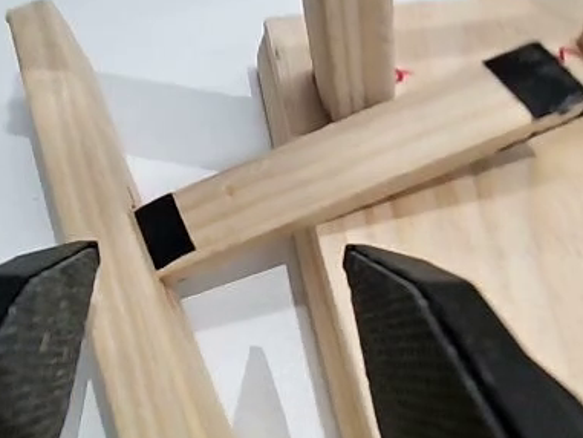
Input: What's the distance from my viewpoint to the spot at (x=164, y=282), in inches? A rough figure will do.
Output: 5 in
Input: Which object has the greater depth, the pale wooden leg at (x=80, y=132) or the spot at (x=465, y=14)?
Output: the spot at (x=465, y=14)
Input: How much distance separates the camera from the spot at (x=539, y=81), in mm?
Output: 151 mm
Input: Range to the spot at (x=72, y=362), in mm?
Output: 82 mm
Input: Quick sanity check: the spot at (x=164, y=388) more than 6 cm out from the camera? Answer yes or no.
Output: yes
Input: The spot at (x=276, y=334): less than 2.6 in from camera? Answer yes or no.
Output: no
